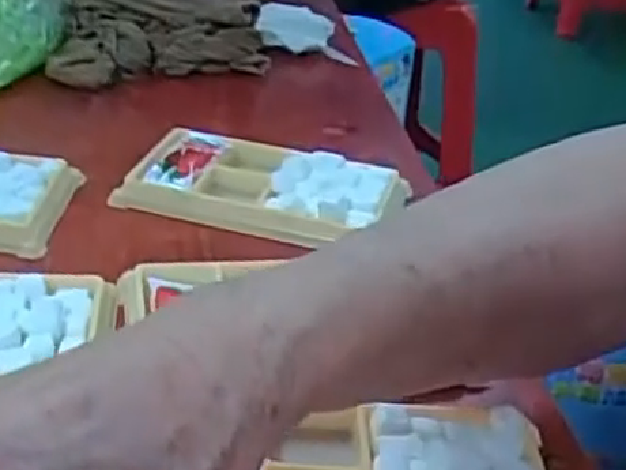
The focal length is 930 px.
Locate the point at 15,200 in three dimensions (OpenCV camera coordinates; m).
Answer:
(-0.141, -0.016, 0.426)

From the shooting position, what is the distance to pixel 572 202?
29.2cm

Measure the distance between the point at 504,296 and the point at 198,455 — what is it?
4.45 inches

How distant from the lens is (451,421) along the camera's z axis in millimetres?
327

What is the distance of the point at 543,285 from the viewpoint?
0.906ft

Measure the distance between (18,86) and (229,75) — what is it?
138mm

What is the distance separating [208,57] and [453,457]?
1.190ft

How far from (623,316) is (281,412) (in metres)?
0.142

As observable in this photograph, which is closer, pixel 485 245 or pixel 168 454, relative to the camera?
pixel 168 454

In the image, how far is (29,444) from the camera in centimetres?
17.8

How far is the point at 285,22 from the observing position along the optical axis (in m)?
0.631

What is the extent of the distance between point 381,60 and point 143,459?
96.5 cm

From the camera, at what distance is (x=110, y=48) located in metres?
0.581

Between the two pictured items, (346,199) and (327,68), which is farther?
(327,68)

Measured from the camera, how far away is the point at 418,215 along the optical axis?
0.277m

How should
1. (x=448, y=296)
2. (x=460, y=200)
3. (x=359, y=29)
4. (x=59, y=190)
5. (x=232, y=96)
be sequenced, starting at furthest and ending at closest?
(x=359, y=29) → (x=232, y=96) → (x=59, y=190) → (x=460, y=200) → (x=448, y=296)

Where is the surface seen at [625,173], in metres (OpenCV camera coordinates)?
(0.096, -0.019, 0.300)

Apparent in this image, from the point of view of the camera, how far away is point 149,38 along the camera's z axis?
0.591m

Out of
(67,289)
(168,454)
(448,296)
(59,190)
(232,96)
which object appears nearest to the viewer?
(168,454)

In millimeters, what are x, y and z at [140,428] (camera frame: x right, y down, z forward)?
(-36, 40, 190)

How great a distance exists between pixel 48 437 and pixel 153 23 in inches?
18.07

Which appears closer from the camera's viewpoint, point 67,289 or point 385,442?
point 385,442

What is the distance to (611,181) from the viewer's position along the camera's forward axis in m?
0.298
